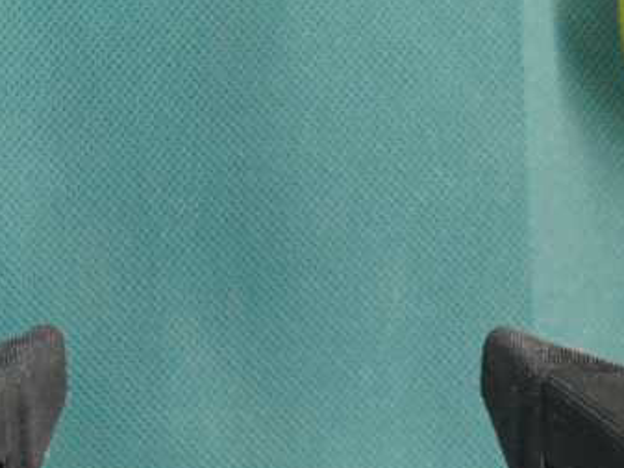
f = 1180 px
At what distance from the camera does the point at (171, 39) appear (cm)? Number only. 23.0
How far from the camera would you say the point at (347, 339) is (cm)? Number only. 22.8
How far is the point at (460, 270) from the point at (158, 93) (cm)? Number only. 6.8
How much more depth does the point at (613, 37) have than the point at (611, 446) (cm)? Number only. 12.4
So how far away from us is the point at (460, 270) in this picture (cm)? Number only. 23.1
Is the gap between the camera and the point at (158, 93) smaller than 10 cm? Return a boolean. false
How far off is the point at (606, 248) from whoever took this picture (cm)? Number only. 23.4
